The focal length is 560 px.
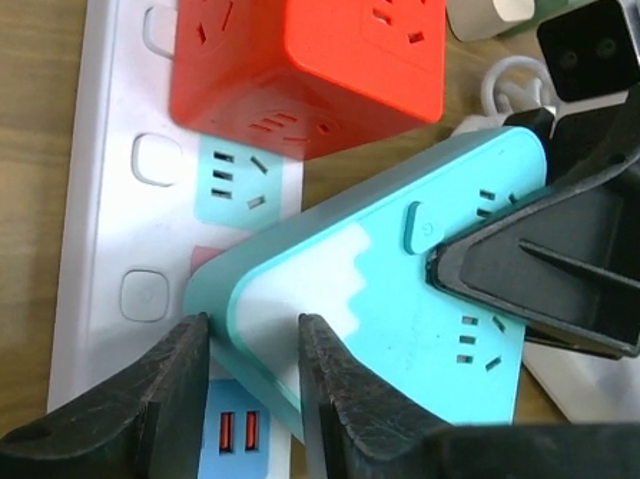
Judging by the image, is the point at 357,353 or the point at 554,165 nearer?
the point at 357,353

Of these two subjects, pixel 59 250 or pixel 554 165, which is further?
pixel 554 165

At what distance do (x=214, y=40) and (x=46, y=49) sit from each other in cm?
6.3

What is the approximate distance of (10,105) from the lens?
17.0 cm

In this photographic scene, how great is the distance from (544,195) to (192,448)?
143 mm

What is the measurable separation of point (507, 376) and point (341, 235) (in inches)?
3.49

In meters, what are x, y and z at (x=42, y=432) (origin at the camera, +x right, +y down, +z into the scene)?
(-0.037, 0.026, 0.070)

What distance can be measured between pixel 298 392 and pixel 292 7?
4.06 inches

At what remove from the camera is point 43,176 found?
0.570 feet

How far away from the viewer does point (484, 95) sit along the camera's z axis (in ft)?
1.065

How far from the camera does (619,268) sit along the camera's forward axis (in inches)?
8.30

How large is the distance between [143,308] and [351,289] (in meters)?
0.062

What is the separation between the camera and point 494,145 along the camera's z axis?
19.6cm

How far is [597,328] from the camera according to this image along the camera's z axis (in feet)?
0.681

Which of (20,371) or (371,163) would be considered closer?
(20,371)

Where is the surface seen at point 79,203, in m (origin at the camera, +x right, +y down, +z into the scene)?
(-0.072, -0.011, 0.163)

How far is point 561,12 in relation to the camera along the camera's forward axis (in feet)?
0.885

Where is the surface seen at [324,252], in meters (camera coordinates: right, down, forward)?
(0.001, 0.004, 0.161)

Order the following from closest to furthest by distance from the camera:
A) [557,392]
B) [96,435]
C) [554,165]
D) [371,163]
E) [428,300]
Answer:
1. [96,435]
2. [428,300]
3. [554,165]
4. [371,163]
5. [557,392]

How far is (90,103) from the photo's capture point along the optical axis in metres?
0.165

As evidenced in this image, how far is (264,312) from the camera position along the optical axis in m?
0.151

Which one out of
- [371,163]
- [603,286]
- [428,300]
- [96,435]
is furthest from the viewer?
[371,163]

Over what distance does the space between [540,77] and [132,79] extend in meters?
0.245
